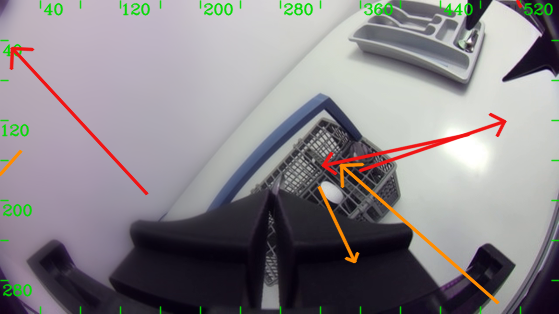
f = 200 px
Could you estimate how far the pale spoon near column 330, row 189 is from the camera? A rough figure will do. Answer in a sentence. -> The pale spoon near column 330, row 189 appears at a camera distance of 8 inches.
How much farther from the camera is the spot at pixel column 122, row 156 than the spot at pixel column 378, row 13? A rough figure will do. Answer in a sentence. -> The spot at pixel column 122, row 156 sits deeper in the scene than the spot at pixel column 378, row 13, by 5 inches.
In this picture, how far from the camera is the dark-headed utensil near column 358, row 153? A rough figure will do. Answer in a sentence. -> Measured from the camera, the dark-headed utensil near column 358, row 153 is 8 inches away.
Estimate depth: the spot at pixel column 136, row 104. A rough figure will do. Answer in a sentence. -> The depth of the spot at pixel column 136, row 104 is 21 inches.
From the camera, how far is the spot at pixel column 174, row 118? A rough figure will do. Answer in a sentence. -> Along the camera's viewing axis, the spot at pixel column 174, row 118 is 24 inches out.
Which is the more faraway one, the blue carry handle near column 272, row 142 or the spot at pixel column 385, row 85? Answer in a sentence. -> Between the blue carry handle near column 272, row 142 and the spot at pixel column 385, row 85, the object deeper in the scene is the spot at pixel column 385, row 85.
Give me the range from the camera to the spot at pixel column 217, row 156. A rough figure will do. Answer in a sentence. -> From the viewpoint of this photo, the spot at pixel column 217, row 156 is 28 inches away.
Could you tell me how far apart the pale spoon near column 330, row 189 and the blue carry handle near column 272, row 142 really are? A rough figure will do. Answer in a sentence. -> The real-world distance between the pale spoon near column 330, row 189 and the blue carry handle near column 272, row 142 is approximately 3 inches.
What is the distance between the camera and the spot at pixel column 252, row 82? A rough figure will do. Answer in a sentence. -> The depth of the spot at pixel column 252, row 82 is 27 inches.
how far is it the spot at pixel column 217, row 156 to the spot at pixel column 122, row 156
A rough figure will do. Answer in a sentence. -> A string stretched from the spot at pixel column 217, row 156 to the spot at pixel column 122, row 156 would measure 14 inches.
